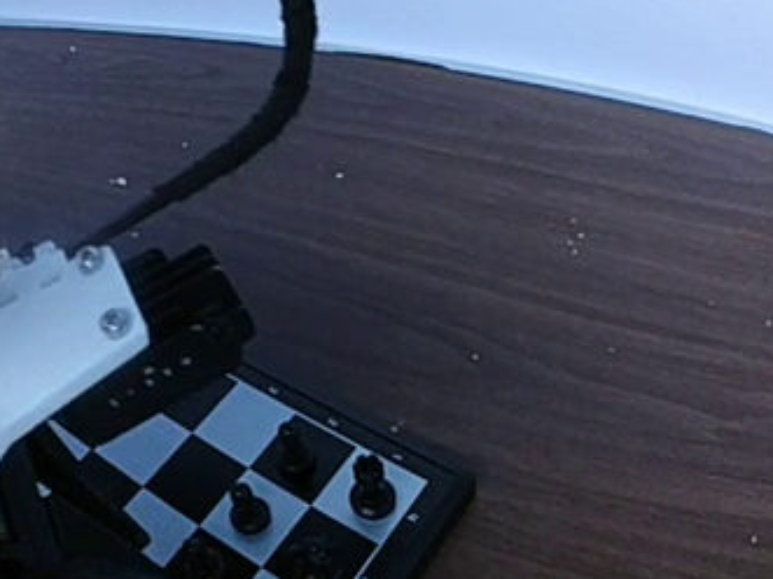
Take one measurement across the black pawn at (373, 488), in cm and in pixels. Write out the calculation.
Real size ≈ 2.4 cm
Edges: (373, 456), (373, 519)
Apparent size = 519 − 456 = 63 px
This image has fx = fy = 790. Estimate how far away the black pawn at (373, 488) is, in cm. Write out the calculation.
Depth = focal length × real size ÷ apparent size = 790 × 2.4 ÷ 63 = 30.1 cm
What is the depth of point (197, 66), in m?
0.555
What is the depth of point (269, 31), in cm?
59.5
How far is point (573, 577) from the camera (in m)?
0.292
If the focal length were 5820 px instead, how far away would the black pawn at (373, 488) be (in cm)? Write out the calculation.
Depth = focal length × real size ÷ apparent size = 5820 × 2.4 ÷ 63 = 221.7 cm
